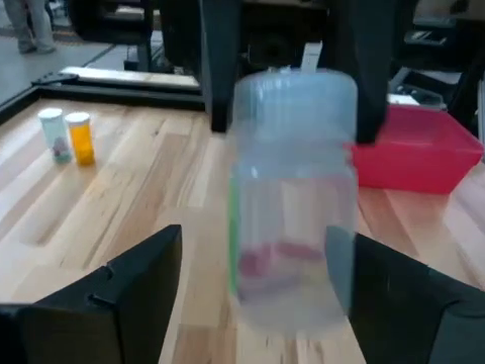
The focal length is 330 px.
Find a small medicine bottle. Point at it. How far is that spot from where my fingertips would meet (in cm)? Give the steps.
Where the fingertips would meet: pixel (262, 241), depth: about 11.0 cm
Small medicine bottle: pixel (78, 119), depth: about 39.5 cm
Forward = object depth - fingertip depth = 39.5 - 11.0 = 28.5 cm
Right of the fingertips: about -19.6 cm
Down from the fingertips: about -9.8 cm
Total distance = sqrt(forward^2 + right^2 + down^2) = sqrt(28.5^2 + (-19.6)^2 + (-9.8)^2) = 36.0 cm
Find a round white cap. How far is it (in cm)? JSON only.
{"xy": [49, 114], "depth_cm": 39.2}
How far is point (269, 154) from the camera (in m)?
0.080
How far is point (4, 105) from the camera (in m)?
0.505
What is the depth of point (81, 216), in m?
0.340
